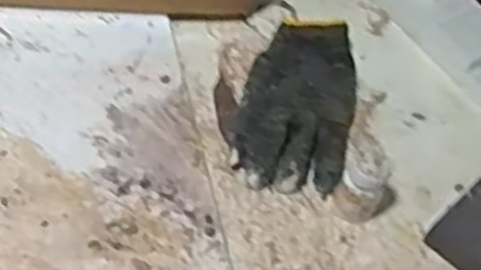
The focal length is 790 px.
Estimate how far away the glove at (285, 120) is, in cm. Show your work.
Edges: (290, 22), (290, 192)
Real size: about 14.2 cm
Size in pixels = 192 - 22 = 170 px
Distance from the camera = focal length * real size / size in pixels = 790 * 14.2 / 170 = 66.0 cm
